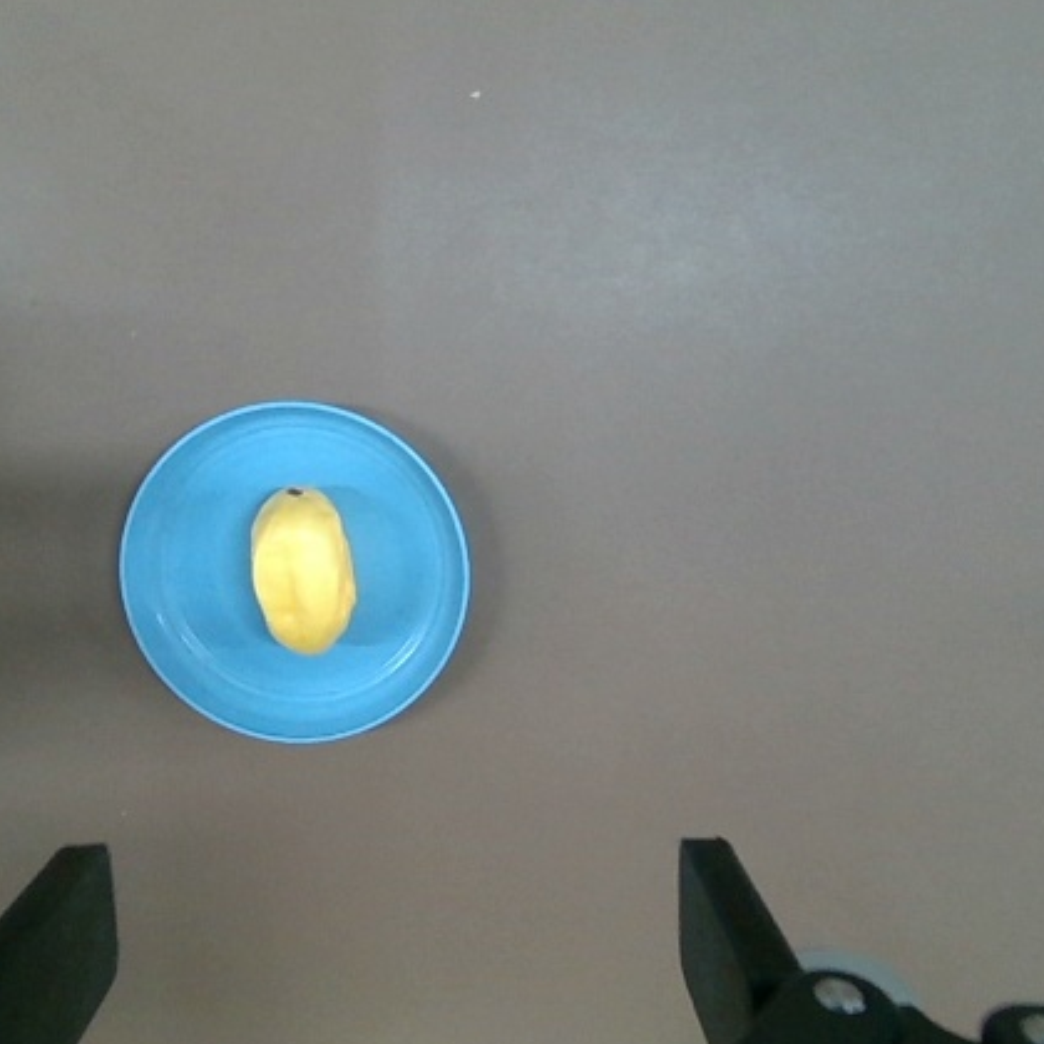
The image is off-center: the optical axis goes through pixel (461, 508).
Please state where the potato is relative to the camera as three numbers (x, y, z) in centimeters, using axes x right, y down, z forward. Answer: (-8.1, 3.3, 49.6)
